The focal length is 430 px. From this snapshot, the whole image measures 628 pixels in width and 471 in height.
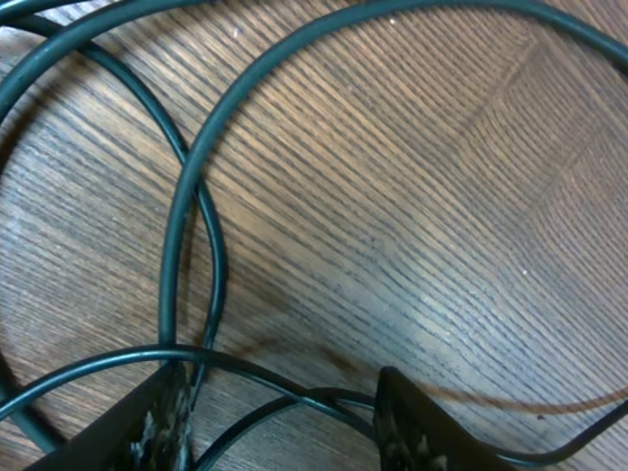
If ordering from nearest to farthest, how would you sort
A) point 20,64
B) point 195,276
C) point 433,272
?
point 20,64
point 195,276
point 433,272

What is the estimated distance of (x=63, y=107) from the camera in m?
0.089

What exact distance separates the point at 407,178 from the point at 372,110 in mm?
22

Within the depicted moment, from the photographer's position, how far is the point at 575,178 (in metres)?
0.141

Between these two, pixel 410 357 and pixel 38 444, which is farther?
pixel 410 357

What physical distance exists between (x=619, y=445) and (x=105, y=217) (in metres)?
0.208

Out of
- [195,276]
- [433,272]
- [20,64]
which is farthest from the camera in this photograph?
[433,272]

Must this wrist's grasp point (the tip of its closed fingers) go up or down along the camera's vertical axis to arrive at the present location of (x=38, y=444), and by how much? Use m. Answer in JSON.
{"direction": "down", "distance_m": 0.017}

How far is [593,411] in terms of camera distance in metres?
0.167

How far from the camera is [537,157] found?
0.134m

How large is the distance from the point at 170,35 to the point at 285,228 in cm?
5.3

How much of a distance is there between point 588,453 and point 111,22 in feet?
0.707

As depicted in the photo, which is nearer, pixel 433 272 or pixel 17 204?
pixel 17 204

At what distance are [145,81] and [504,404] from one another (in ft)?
0.497

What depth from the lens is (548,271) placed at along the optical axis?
14.5cm

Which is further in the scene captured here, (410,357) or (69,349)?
(410,357)

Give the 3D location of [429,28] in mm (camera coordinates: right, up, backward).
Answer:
(31, 55, -115)

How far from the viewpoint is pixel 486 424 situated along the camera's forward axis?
150 mm

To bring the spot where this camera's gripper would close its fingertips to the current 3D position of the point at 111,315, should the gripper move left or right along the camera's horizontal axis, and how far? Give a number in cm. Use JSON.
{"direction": "left", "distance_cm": 4.3}

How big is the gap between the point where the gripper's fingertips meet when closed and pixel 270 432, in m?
0.036

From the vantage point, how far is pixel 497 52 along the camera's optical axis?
123 millimetres

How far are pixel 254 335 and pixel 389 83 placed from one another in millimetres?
77

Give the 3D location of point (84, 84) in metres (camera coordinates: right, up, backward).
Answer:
(-0.051, 0.033, -0.090)

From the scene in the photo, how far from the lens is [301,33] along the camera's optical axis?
4.00 inches

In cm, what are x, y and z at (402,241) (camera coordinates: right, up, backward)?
(2.5, -0.2, -12.4)

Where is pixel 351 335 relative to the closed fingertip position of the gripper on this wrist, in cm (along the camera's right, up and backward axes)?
(1.8, 0.5, -3.0)

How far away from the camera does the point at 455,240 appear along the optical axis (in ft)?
0.429
